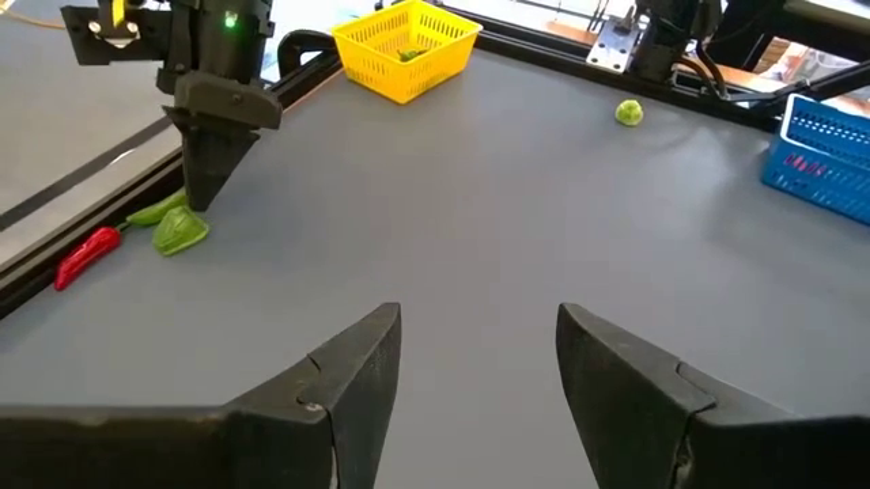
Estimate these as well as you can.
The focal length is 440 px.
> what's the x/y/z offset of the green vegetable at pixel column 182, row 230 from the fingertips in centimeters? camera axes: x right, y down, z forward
[-20.4, -3.3, 22.1]
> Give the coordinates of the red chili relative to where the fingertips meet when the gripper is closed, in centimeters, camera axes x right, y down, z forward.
[-25.6, -2.6, 21.0]
